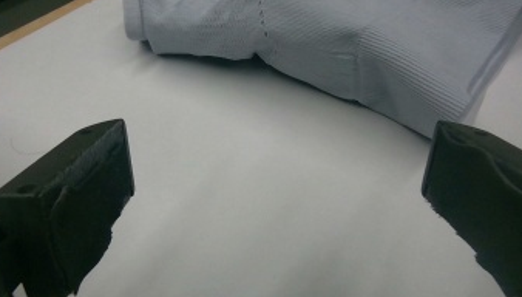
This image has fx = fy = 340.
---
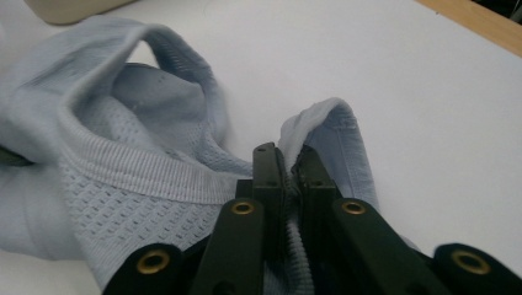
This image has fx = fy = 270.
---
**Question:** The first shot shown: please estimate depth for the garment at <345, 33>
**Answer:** 171 mm.

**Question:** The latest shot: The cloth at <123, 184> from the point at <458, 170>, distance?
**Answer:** 220 mm.

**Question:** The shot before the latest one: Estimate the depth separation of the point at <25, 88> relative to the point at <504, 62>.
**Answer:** 65 mm.

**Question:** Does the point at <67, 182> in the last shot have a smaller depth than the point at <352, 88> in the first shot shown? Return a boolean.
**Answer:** True

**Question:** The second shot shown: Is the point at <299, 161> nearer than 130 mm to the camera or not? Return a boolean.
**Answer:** True

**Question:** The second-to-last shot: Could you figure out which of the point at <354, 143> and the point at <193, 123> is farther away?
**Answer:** The point at <193, 123>.

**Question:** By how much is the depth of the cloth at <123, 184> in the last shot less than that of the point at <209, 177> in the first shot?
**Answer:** 91 mm.

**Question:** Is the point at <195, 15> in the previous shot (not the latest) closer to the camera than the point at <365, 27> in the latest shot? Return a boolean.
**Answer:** True

